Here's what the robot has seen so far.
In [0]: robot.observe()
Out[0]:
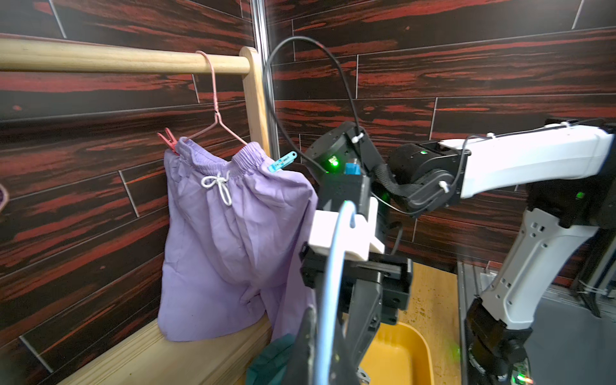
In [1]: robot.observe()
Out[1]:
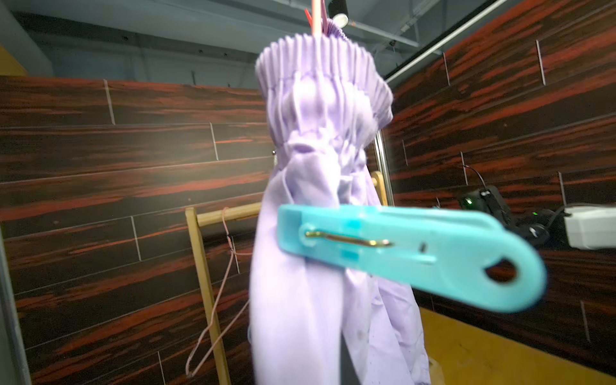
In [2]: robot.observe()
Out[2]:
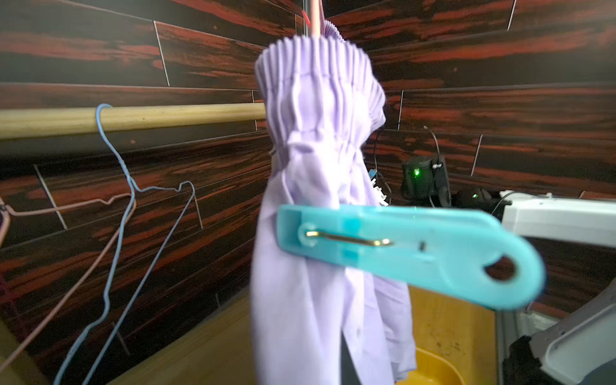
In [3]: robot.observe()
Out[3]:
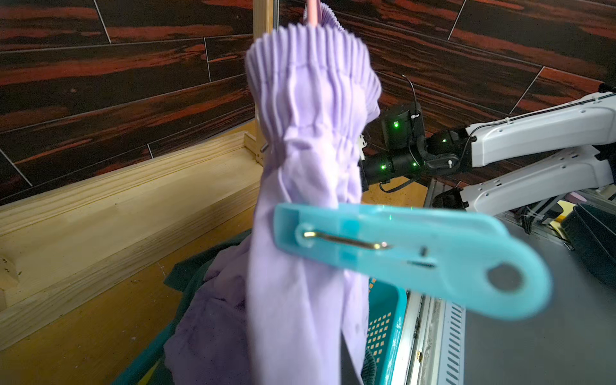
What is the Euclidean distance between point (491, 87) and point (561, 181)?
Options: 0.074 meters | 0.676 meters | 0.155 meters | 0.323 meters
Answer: 0.323 meters
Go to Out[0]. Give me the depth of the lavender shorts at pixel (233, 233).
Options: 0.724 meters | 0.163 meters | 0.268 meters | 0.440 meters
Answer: 0.440 meters
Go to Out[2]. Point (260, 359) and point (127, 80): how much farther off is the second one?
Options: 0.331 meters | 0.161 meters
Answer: 0.331 meters
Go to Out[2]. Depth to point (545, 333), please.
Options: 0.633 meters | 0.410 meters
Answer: 0.410 meters
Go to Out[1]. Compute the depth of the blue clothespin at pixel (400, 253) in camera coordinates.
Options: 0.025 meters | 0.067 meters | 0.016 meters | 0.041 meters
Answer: 0.067 meters
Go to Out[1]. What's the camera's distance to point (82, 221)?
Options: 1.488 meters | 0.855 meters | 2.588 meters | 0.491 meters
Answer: 0.491 meters
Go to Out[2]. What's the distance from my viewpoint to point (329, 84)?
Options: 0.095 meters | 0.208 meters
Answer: 0.095 meters
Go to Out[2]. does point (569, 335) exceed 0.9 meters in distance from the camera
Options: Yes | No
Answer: No
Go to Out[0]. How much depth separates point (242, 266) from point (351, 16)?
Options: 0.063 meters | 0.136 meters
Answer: 0.136 meters
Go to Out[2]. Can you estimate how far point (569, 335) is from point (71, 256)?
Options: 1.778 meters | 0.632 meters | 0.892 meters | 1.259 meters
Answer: 0.892 meters
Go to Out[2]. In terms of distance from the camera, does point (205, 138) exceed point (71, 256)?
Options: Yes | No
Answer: Yes
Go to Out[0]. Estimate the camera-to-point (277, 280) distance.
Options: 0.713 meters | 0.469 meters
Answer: 0.469 meters
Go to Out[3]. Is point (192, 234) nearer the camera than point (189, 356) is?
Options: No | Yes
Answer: No
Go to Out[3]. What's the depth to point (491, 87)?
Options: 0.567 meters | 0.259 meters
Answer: 0.567 meters
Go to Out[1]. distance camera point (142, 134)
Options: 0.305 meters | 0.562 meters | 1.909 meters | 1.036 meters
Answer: 0.562 meters
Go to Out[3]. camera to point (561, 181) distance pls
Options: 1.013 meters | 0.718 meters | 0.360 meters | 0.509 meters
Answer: 0.360 meters
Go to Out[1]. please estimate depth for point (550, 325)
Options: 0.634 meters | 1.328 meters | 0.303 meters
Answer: 0.634 meters
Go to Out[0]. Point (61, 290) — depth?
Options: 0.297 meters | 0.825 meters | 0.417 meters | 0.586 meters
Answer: 0.417 meters
